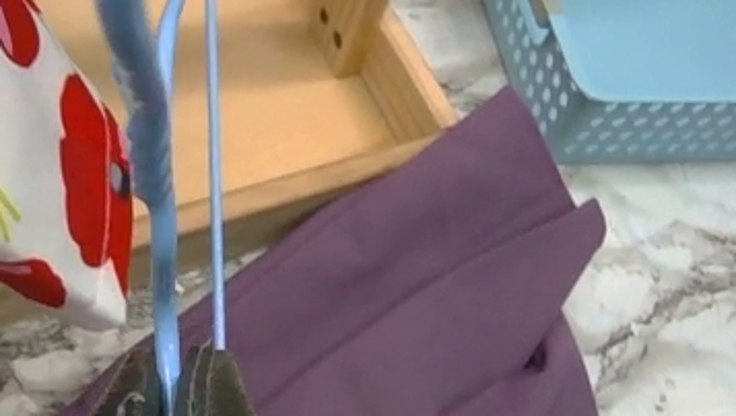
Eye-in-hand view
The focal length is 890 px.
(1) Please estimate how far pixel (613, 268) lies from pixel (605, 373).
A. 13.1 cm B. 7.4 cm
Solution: B
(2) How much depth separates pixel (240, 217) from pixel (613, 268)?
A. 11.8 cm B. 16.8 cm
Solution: A
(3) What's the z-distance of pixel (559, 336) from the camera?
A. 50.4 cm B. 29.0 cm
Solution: A
